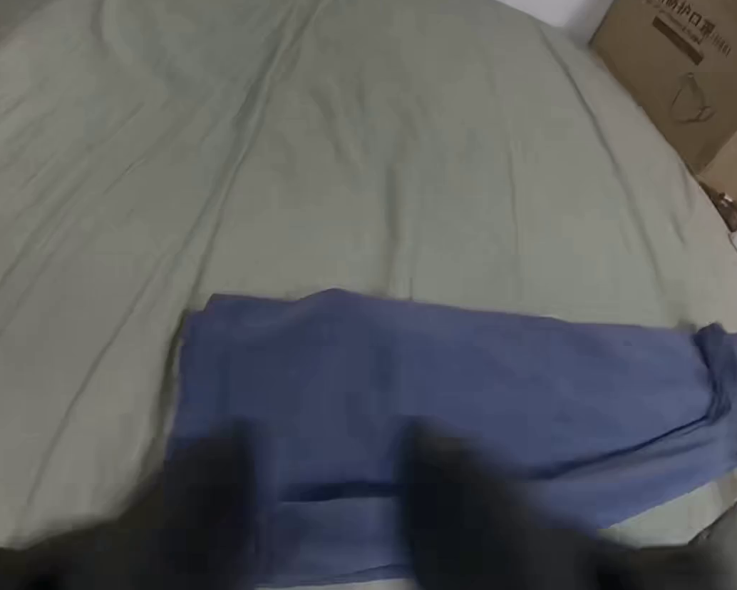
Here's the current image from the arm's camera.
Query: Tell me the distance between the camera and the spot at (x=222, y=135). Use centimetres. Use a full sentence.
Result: The depth of the spot at (x=222, y=135) is 29.9 centimeters.
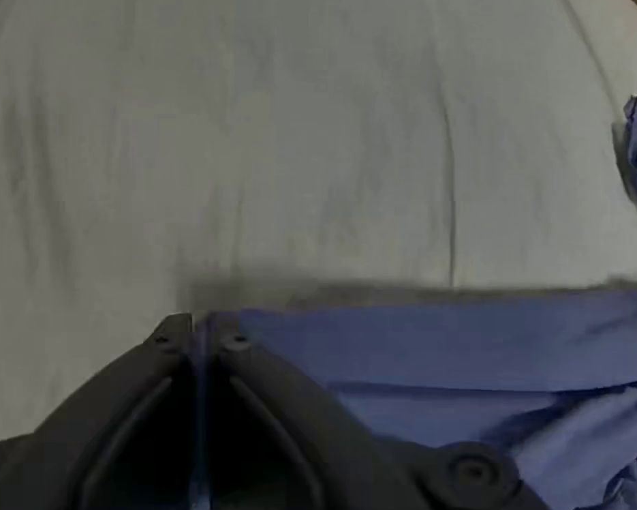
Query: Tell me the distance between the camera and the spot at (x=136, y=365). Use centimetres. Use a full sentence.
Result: The depth of the spot at (x=136, y=365) is 8.3 centimeters.
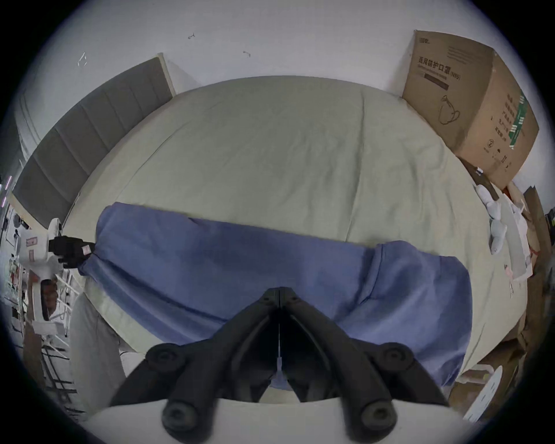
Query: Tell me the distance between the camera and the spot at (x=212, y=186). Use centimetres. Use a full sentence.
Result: The depth of the spot at (x=212, y=186) is 24.3 centimeters.
